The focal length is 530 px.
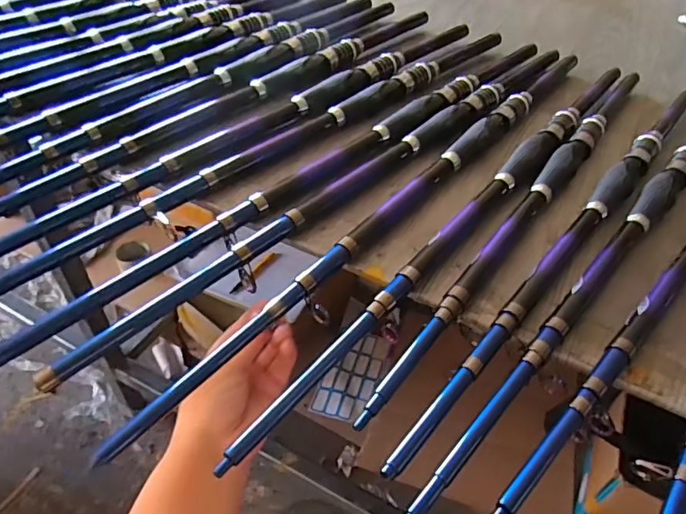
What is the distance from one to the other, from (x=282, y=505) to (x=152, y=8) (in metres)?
0.912

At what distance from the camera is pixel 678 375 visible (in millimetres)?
373

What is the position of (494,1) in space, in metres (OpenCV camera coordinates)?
(0.275, -0.462, 0.930)

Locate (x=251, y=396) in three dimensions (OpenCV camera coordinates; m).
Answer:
(-0.070, 0.108, 0.413)

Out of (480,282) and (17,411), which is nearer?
(480,282)

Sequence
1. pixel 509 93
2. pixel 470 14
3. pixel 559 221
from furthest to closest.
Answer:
pixel 470 14 → pixel 509 93 → pixel 559 221

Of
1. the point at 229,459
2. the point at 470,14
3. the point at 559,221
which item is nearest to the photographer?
the point at 229,459

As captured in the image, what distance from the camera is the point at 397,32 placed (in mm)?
766

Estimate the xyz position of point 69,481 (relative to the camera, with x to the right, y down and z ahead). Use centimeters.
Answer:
(-55.0, 45.3, 110.7)

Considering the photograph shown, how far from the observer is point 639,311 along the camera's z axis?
1.296 ft

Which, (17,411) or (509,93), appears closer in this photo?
(509,93)

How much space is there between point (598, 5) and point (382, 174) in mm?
714

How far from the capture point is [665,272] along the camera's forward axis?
435 millimetres

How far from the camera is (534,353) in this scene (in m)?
0.367

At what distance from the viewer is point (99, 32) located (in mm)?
695

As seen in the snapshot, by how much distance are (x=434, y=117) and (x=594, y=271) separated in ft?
0.832

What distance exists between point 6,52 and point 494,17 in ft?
2.325

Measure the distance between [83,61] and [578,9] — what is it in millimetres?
813

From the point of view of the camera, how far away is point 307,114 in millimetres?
600

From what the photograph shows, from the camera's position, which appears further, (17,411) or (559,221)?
(17,411)

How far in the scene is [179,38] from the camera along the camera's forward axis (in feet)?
2.312

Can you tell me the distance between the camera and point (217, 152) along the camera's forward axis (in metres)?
0.546

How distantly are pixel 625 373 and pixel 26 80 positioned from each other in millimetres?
681
